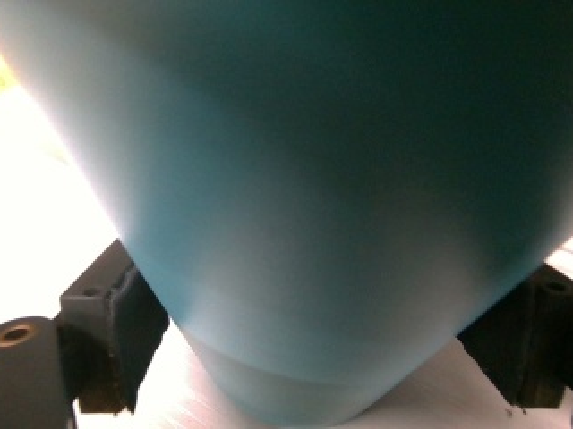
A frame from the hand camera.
Query: Depth of the spot at pixel (434, 390) from the viewer, in centimeters? Return JSON.
Result: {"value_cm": 12.8}
Query: So how far away from us is the spot at pixel (8, 199) in this picture, in centimeters? Return JSON.
Result: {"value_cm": 17.1}
Query: The spot at pixel (72, 185) or the spot at pixel (448, 410), farther from camera? Return JSON.
Result: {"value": "spot at pixel (72, 185)"}
Query: How far does the spot at pixel (8, 199) sit from the spot at pixel (72, 185), in centimeters? Return JSON.
Result: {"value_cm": 2.8}
